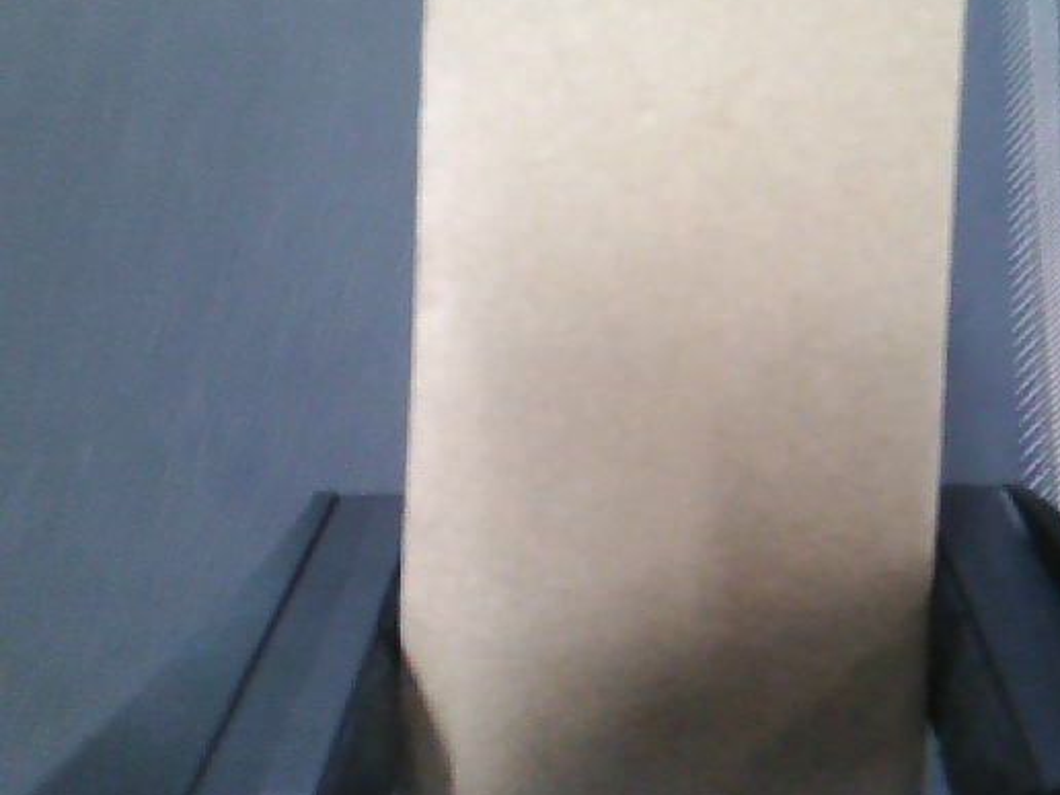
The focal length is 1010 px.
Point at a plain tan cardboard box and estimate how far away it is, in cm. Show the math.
Position in the image: (691, 21)
Endpoints: (417, 302), (944, 323)
Apparent span = sqrt((944 - 417)^2 + (323 - 302)^2) = 527 px
Actual span ≈ 4.3 cm
Depth = focal length * actual span / apparent span = 1010 * 4.3 / 527 = 8.2 cm
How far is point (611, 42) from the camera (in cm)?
8.1
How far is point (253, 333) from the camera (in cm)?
41.3
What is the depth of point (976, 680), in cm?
7.6
